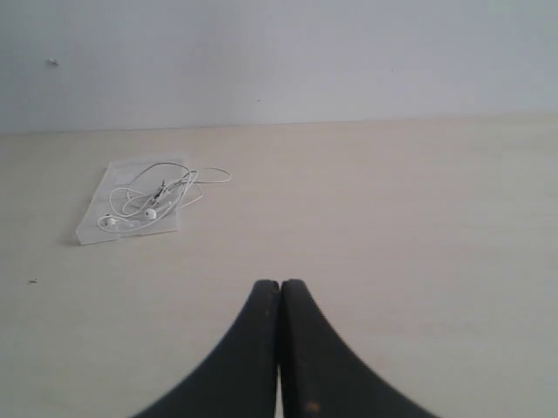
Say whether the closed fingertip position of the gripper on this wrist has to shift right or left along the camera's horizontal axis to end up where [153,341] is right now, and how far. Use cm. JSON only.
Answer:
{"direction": "left", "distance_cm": 10.3}

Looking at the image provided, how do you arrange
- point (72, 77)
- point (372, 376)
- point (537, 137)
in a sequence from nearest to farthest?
point (372, 376)
point (537, 137)
point (72, 77)

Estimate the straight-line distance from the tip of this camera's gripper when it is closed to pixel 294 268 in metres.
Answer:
0.297

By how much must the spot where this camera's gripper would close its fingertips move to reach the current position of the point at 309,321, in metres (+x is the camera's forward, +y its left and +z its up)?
(-0.028, -0.005, 0.006)

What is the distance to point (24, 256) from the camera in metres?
0.465

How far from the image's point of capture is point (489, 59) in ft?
2.064

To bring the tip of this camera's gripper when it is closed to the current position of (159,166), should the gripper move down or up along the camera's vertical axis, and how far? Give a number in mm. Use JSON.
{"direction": "up", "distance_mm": 72}

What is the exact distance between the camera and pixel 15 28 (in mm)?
665

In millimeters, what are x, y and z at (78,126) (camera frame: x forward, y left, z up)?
(760, 348, 117)

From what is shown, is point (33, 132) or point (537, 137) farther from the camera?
point (33, 132)

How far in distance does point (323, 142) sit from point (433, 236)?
0.254 meters

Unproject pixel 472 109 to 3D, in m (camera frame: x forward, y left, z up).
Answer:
(0.678, -0.305, 0.132)

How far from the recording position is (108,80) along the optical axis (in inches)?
27.60

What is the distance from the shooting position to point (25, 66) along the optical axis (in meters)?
0.702

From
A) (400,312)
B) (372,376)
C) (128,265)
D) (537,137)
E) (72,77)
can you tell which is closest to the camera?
(372,376)

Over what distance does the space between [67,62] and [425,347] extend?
25.95 inches

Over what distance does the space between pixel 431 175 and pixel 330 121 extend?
0.724 feet

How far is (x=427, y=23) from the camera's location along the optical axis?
0.605 meters

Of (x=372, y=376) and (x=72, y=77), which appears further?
(x=72, y=77)

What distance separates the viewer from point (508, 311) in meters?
0.352

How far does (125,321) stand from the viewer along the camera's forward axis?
14.77 inches

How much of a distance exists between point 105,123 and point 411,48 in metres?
0.515

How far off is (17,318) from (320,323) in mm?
392

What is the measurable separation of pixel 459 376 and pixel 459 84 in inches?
18.87

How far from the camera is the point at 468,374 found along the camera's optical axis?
1.010 ft

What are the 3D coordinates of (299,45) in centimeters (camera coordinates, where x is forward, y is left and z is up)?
(63.8, -3.3, 21.9)

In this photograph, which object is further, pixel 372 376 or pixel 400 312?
pixel 400 312
